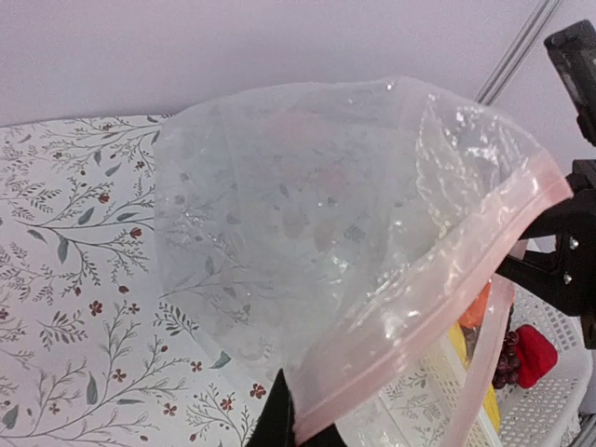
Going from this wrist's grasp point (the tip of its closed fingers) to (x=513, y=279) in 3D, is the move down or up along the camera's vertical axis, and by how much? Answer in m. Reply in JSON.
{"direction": "up", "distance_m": 0.019}

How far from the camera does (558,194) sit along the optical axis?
120mm

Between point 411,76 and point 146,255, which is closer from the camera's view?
point 146,255

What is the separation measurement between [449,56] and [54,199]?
0.712 meters

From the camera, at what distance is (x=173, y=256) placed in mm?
356

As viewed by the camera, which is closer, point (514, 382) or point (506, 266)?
point (506, 266)

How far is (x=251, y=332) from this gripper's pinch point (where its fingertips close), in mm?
253

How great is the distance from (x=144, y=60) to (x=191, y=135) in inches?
5.60

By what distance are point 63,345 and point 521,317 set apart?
66.1cm

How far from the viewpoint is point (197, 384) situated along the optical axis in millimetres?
283

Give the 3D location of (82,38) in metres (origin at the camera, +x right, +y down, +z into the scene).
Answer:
(-0.305, -0.259, 0.333)

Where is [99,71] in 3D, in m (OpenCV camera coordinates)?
(-0.299, -0.226, 0.385)

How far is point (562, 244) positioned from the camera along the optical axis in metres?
0.124

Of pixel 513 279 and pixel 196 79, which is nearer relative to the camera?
pixel 513 279

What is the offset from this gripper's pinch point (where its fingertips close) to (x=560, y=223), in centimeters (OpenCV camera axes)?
(12.2, -5.0, 1.8)

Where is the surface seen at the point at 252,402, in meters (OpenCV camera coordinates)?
(-0.043, 0.187, 0.286)

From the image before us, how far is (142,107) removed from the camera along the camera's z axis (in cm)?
46.7

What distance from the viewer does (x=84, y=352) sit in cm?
26.4

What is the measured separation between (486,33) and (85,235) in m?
0.758

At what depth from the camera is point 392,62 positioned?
1.676 ft

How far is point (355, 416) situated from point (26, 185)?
0.526m

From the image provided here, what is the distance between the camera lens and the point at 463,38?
48.1cm

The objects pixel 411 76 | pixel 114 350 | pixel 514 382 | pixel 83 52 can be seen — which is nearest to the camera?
pixel 114 350

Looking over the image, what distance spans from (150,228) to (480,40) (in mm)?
671

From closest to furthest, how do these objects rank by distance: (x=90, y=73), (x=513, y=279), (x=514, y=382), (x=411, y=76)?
(x=513, y=279) → (x=514, y=382) → (x=90, y=73) → (x=411, y=76)

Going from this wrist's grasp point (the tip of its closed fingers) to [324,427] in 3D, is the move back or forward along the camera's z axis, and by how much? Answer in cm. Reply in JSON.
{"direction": "back", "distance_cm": 3.2}

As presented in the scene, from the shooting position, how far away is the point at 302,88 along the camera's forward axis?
1.653ft
